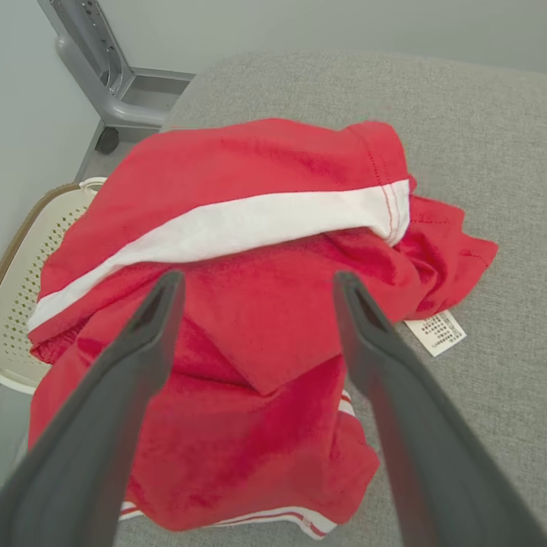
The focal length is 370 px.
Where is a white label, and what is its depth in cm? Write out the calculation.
Position in the image: (437, 331)
Edge pixels: (419, 341), (452, 316)
Apparent size = √((452 − 419)² + (341 − 316)²) = 41 px
True size ≈ 2.6 cm
Depth = focal length × true size / apparent size = 370 × 2.6 / 41 = 23.5 cm
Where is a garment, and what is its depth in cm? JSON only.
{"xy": [265, 203], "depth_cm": 19.1}
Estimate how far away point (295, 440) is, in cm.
18.0
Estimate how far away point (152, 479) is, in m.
0.19
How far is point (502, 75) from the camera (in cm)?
32.5
